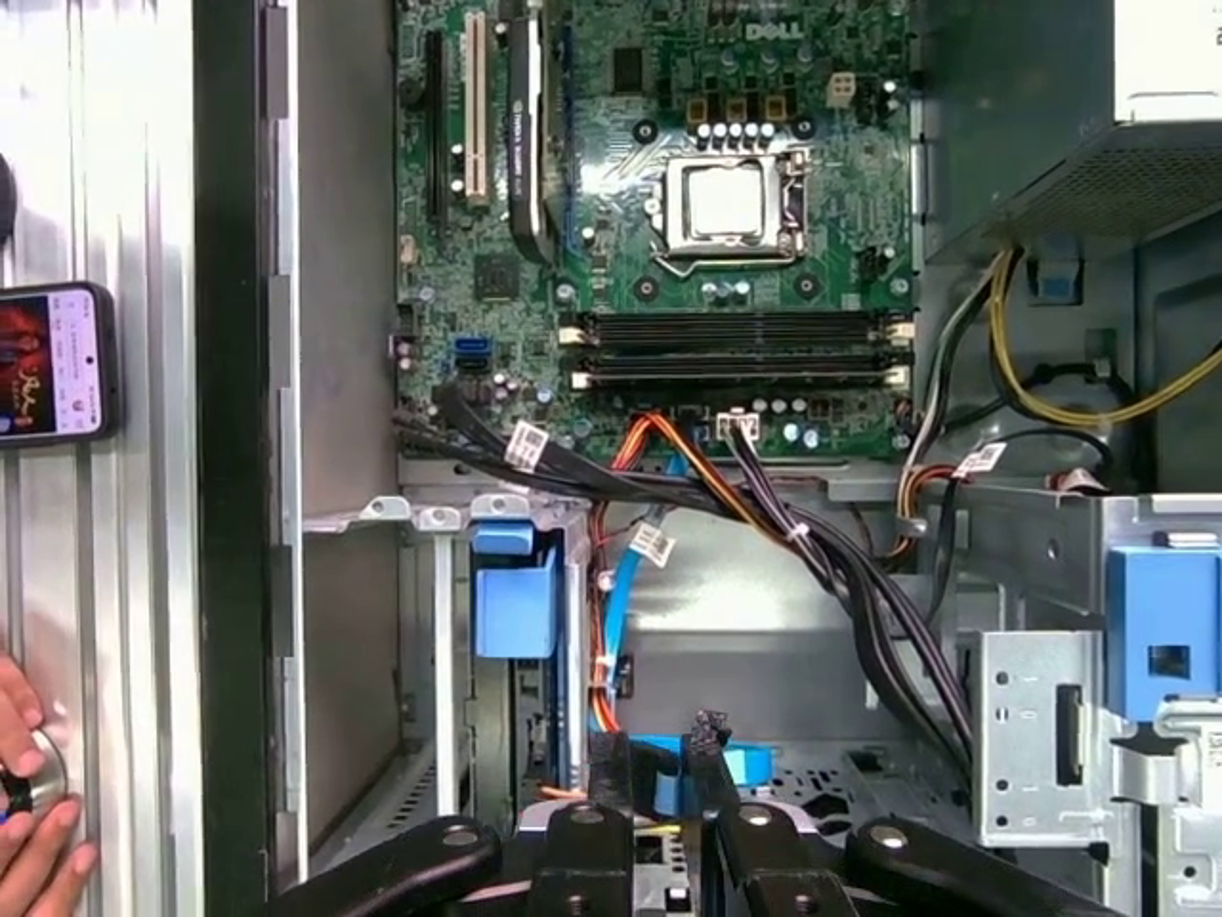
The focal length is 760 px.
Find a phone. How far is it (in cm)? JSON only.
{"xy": [56, 365], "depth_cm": 37.5}
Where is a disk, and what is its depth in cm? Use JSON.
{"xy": [520, 608], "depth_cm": 22.0}
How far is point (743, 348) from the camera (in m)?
0.352
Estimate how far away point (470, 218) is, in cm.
35.7
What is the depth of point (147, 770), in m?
0.389
